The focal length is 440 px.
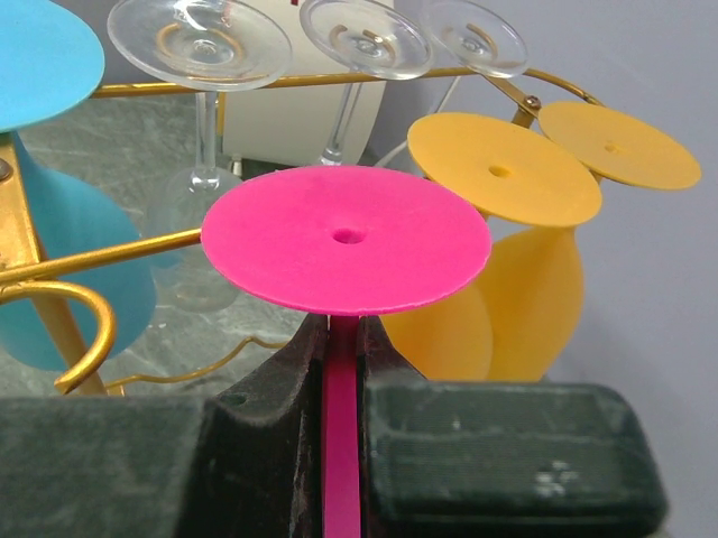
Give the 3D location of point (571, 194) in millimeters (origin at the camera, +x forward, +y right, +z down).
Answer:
(158, 73, -26)

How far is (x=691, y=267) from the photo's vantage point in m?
0.378

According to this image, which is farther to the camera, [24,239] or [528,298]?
[528,298]

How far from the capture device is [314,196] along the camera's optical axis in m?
0.133

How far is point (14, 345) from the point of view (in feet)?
0.730

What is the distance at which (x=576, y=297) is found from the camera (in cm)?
25.0

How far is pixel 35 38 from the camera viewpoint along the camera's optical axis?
0.147 meters

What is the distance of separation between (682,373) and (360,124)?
16.25 inches

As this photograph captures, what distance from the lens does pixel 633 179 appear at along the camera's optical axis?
0.591 ft

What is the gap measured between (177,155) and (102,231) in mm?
430

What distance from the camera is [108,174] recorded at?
1.781 feet

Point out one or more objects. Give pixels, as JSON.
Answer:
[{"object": "pink wine glass", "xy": [346, 238]}]

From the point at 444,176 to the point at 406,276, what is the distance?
0.061 meters

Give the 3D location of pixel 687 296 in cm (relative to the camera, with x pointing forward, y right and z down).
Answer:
(38.8, 28.4, 2.7)

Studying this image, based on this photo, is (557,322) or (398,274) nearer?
(398,274)

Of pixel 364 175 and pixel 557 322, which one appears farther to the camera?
pixel 557 322

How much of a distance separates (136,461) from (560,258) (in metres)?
0.243

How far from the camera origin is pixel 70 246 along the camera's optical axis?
0.627 feet
